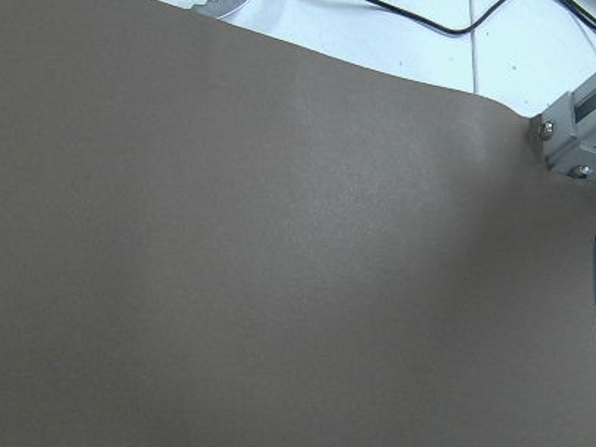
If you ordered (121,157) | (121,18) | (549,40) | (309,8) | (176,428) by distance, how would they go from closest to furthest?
(176,428), (121,157), (121,18), (309,8), (549,40)

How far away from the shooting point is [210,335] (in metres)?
0.241

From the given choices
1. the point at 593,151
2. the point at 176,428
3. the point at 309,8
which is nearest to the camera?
the point at 176,428

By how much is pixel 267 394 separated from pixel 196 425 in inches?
1.07

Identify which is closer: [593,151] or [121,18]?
[121,18]

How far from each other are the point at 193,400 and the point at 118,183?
3.27 inches

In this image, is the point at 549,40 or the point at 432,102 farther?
the point at 549,40

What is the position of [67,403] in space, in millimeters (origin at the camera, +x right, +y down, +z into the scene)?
(-72, 56, 215)

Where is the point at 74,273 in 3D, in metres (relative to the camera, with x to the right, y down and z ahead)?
(-0.075, 0.017, 0.234)

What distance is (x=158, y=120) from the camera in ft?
0.887

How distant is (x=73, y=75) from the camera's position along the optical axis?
265mm

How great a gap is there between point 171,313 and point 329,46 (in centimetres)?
27.6

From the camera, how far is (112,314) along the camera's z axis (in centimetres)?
23.2

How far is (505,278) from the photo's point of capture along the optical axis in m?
0.299

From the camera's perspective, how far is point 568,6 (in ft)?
1.909

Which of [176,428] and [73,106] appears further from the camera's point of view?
[73,106]

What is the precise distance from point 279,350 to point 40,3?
0.530 ft

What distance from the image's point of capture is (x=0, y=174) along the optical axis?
0.785 feet

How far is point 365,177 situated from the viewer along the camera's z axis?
0.966 feet

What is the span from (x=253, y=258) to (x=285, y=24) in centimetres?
24.3

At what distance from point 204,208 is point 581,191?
0.192 metres

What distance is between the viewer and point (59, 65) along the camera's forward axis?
10.44 inches

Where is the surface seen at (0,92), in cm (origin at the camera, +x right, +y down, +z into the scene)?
(-10.6, -4.7, 25.2)
